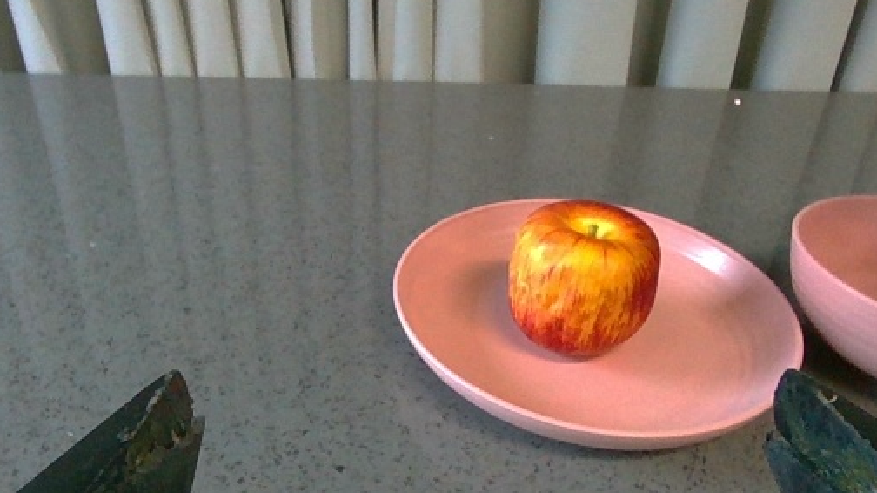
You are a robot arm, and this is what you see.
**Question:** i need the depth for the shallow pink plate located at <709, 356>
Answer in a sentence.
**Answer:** It's about 335 mm away.

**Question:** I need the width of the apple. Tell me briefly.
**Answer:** Something like 65 mm.

